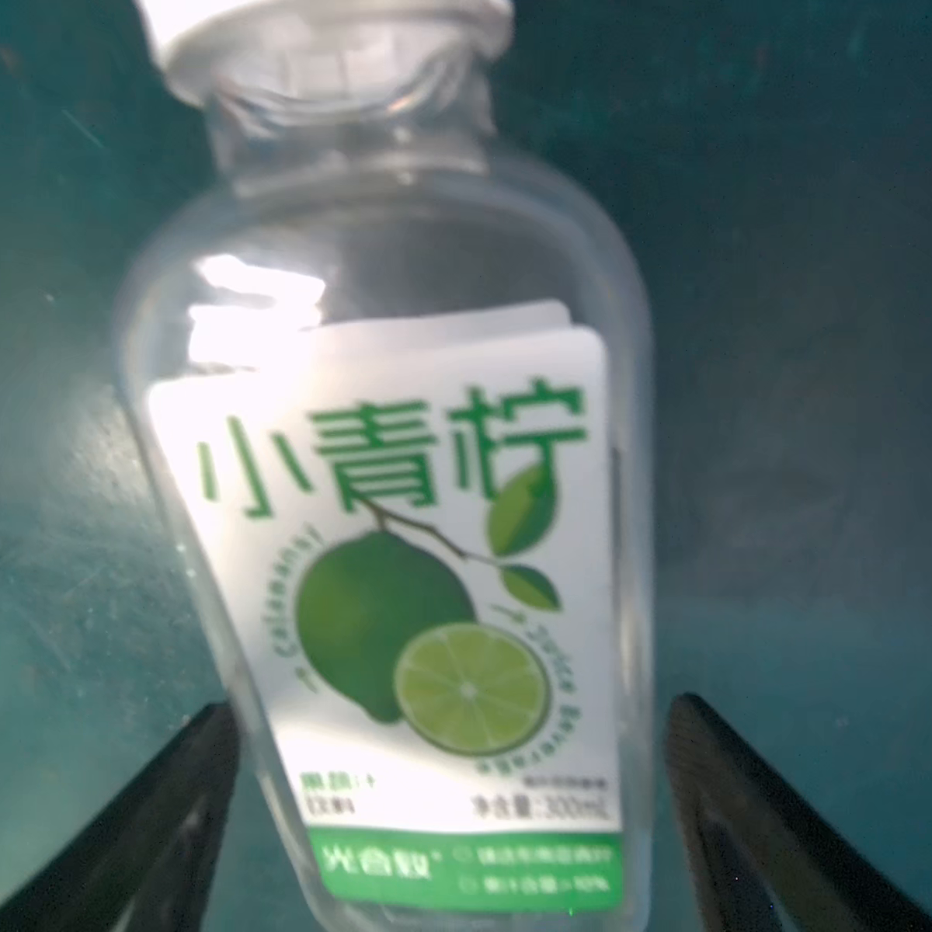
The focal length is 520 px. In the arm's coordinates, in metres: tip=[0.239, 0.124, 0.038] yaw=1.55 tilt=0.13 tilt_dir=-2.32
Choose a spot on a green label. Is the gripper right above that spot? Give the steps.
Green label: pixel (535, 871)
Spot straight below the gripper: (433, 729)
Gap right in the picture ≈ 0.018 m
Gap up in the picture ≈ -0.017 m
Picture right, in the arm's axes = (cos(yaw), sin(yaw)) = (cos(1.55), sin(1.55)) = (0.021, 1.000)
Picture up, in the arm's axes = (-sin(yaw), cos(yaw)) = (-1.000, 0.021)
Move = gap right * picture right + gap up * picture up = 0.018 * (0.021, 1.000) + (-0.017) * (-1.000, 0.021) = (0.017, 0.018) m
Target = tip + move = (0.239, 0.124) + (0.017, 0.018) = (0.256, 0.142) m
Length of the move = sqrt(0.017^2 + 0.018^2) = 0.025 m
Lined up (within 0.02 m)? 0.025 >= 0.02, so no
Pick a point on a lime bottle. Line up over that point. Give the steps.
Lime bottle: pixel (390, 432)
Spot straight below the gripper: (433, 729)
Gap right in the picture ≈ -0.004 m
Gap up in the picture ≈ 0.057 m
Picture right, in the arm's axes = (cos(yaw), sin(yaw)) = (cos(1.55), sin(1.55)) = (0.021, 1.000)
Picture up, in the arm's axes = (-sin(yaw), cos(yaw)) = (-1.000, 0.021)
Move = gap right * picture right + gap up * picture up = -0.004 * (0.021, 1.000) + 0.057 * (-1.000, 0.021) = (-0.057, -0.003) m
Target = tip + move = (0.239, 0.124) + (-0.057, -0.003) = (0.182, 0.121) m
Length of the move = sqrt((-0.057)^2 + (-0.003)^2) = 0.057 m
Lined up before the move (within 0.02 m)? 0.057 >= 0.02, so no
